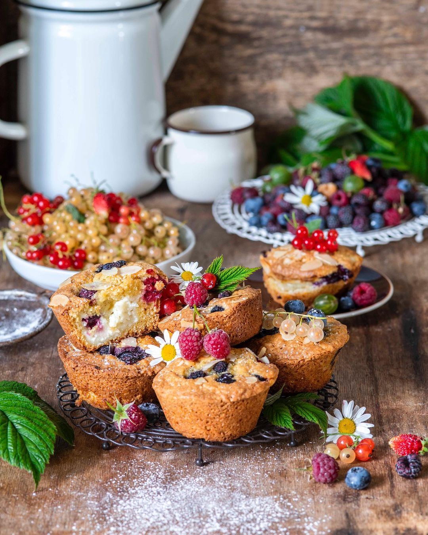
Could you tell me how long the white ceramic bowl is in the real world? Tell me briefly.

Probably 15.1 centimeters.

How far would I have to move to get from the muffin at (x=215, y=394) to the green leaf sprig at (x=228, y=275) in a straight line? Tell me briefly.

approx 10.0 centimeters

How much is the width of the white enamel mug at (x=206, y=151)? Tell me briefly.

9.4 centimeters or so.

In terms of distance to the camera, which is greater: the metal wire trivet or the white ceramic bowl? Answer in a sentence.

It's the white ceramic bowl.

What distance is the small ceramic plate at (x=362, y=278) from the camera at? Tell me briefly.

86.9 centimeters or so.

